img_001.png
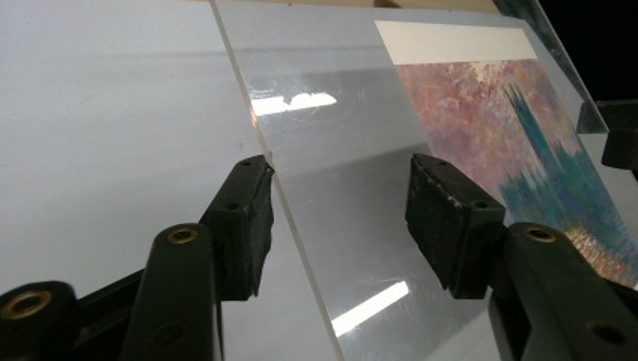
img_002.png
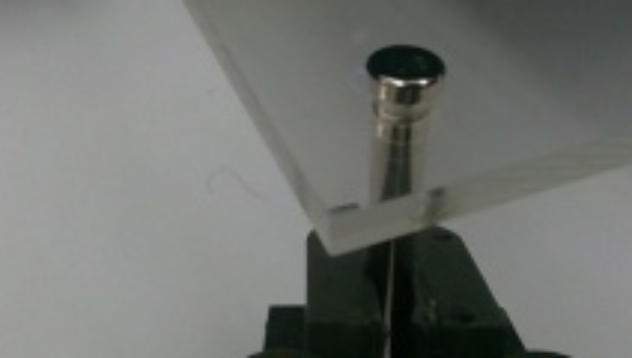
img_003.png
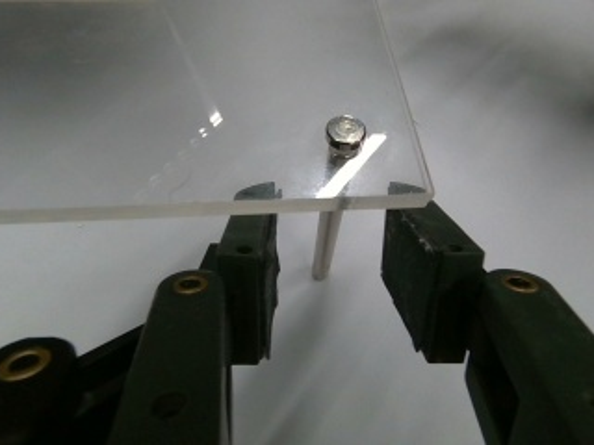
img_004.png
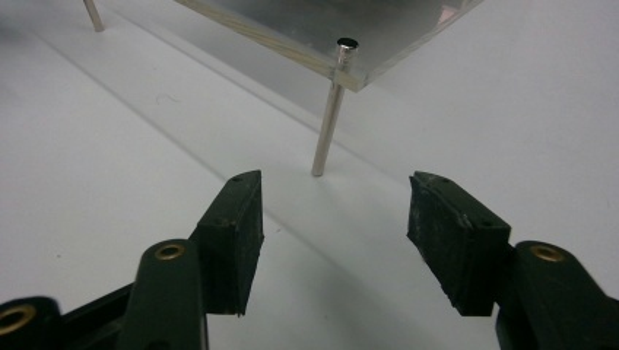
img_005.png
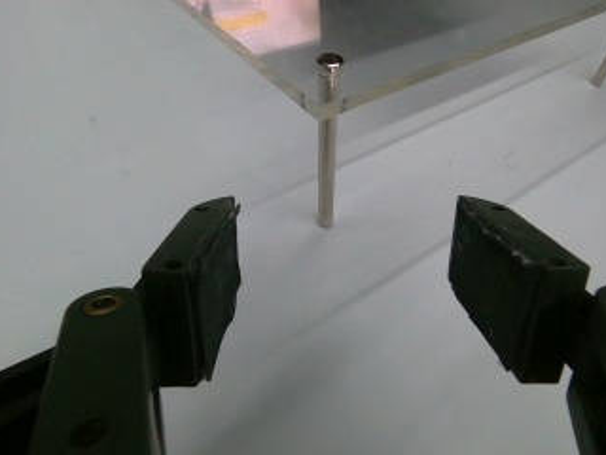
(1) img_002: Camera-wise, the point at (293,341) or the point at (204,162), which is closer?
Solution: point at (293,341)
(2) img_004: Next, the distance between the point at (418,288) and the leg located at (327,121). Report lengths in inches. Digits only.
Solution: 3.2
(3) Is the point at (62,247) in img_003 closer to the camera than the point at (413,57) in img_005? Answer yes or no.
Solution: Yes.
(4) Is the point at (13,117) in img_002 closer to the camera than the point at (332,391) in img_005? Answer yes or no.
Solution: No.
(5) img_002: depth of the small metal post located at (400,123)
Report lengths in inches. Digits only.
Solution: 3.0
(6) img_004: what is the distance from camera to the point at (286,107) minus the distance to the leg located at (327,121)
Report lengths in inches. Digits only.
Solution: 2.1
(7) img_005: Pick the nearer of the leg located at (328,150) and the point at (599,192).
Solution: leg located at (328,150)
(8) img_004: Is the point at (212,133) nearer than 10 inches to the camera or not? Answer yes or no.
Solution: Yes.
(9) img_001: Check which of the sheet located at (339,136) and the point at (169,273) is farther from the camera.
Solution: sheet located at (339,136)
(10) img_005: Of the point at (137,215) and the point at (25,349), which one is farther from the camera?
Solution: point at (137,215)
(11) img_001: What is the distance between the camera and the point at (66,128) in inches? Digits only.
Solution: 5.9
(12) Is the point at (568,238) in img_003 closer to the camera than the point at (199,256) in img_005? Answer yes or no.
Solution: No.
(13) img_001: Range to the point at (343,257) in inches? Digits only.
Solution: 7.3
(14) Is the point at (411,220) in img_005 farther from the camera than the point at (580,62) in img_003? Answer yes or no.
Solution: No.
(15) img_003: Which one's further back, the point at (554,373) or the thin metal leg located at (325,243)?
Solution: thin metal leg located at (325,243)
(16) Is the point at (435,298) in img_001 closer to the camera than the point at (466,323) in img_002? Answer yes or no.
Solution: No.
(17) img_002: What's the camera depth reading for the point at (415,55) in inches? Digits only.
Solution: 3.0
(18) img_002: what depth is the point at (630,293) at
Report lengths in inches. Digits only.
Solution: 5.7
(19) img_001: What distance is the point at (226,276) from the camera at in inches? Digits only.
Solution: 3.2
